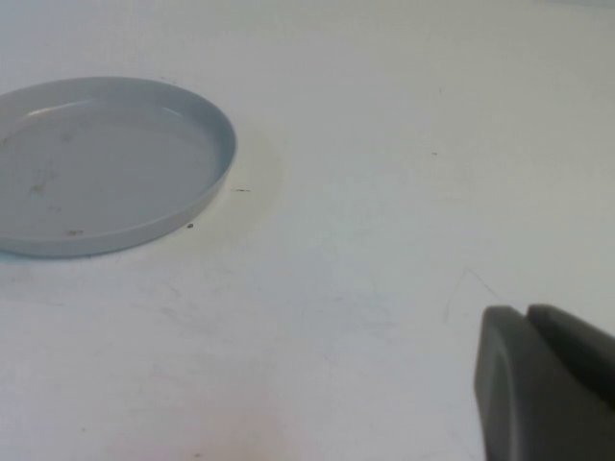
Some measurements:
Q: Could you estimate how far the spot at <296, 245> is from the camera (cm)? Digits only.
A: 33.3
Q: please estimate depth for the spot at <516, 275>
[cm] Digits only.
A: 32.2
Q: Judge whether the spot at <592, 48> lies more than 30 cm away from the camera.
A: yes
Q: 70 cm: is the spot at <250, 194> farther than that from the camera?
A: no
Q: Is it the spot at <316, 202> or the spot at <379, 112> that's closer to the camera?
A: spot at <316, 202>
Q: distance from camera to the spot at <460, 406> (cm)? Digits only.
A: 25.7
